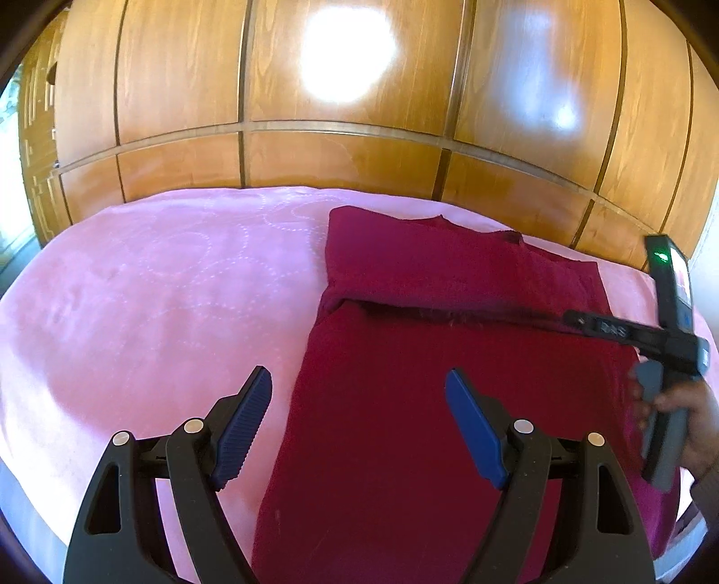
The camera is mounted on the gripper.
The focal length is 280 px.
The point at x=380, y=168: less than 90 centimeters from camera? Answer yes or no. yes
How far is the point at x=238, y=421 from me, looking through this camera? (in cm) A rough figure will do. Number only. 8
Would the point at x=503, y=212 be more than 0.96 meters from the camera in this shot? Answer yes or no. no
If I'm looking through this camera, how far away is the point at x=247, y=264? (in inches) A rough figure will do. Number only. 12
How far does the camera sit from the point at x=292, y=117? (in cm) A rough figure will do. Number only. 42
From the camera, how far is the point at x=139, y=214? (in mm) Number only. 378
